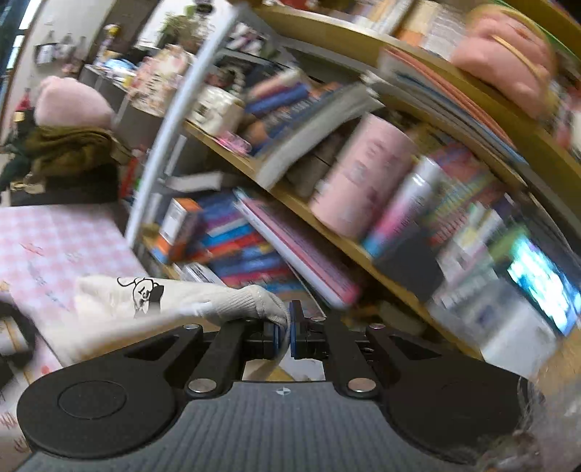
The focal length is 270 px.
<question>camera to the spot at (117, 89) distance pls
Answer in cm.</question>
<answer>Roughly 76.5 cm</answer>
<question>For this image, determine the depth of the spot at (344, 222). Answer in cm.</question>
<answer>Roughly 36.4 cm</answer>
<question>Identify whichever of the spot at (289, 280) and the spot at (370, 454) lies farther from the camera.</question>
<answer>The spot at (289, 280)</answer>
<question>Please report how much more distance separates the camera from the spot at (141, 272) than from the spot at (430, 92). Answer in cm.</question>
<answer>Roughly 26.2 cm</answer>
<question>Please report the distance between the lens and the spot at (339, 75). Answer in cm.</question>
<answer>Roughly 54.2 cm</answer>
